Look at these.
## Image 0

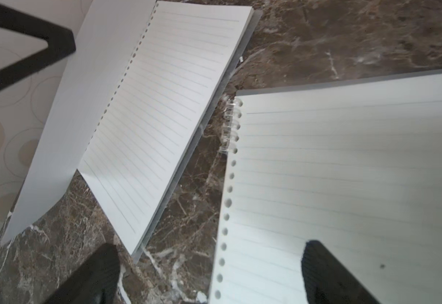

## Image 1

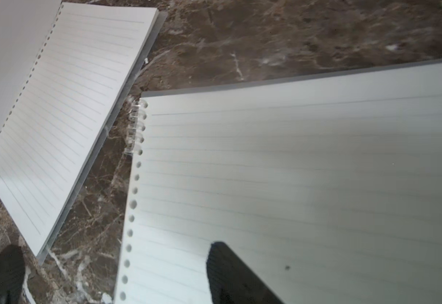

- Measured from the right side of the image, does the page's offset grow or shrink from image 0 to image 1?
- Grow.
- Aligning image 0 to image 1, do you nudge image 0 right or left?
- Left.
